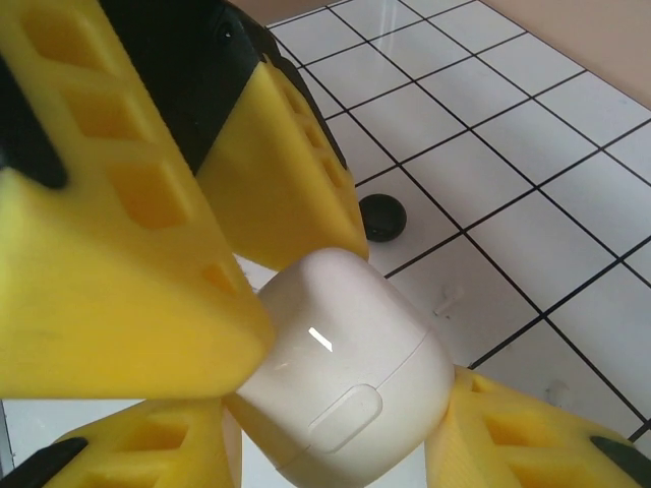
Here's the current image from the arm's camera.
How much more depth does the black earbud at (381, 218) have than the surface at (272, 182)? Measure in metres. I'd say 0.254 m.
Which is closer to where the photo was taken from, the surface at (564, 144) or the surface at (460, 292)? The nearer one is the surface at (460, 292).
At what distance from the camera does the surface at (480, 261) appear? Measure in metres. That's 0.361 m.
What's the depth of the surface at (339, 259) in this frame? Measure in metres. That's 0.084 m.
How far are the surface at (460, 292) and the black earbud at (381, 218) from each other? Measure in metres. Approximately 0.094 m.
Estimate how far the surface at (480, 261) lies from the surface at (272, 182) in the physical scene. Measure in metres. Best guess: 0.296 m.
